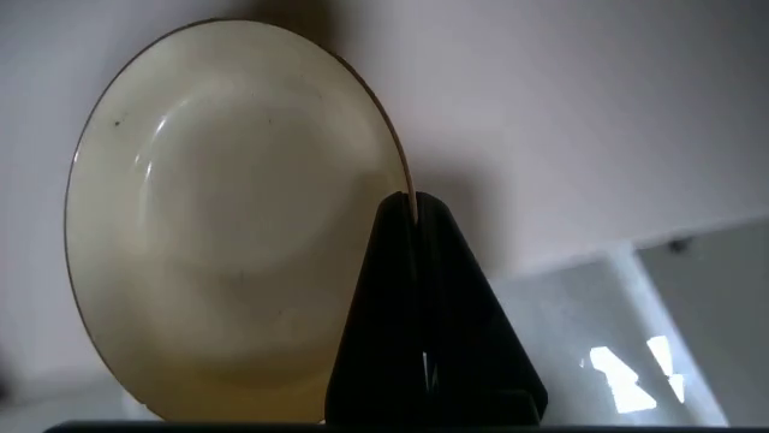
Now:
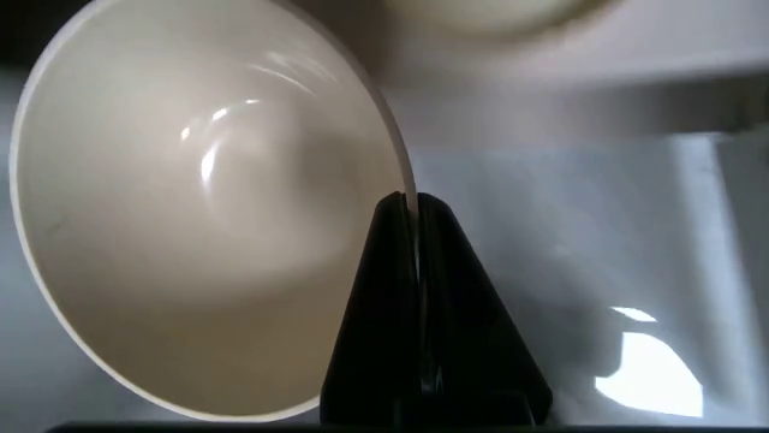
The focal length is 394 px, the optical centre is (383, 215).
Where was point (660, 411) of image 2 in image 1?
out of view
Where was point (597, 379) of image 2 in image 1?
out of view
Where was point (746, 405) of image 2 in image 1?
out of view
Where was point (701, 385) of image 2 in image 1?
out of view
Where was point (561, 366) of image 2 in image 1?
out of view
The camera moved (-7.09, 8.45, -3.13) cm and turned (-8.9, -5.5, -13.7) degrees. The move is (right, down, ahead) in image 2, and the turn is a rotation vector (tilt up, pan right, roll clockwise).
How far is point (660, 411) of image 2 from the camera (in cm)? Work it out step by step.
Same point in image 1: out of view, so can't triangulate
Depth by eye ≈ 55.4 cm
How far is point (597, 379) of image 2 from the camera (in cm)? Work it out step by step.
Same point in image 1: out of view, so can't triangulate
Depth by eye ≈ 58.0 cm
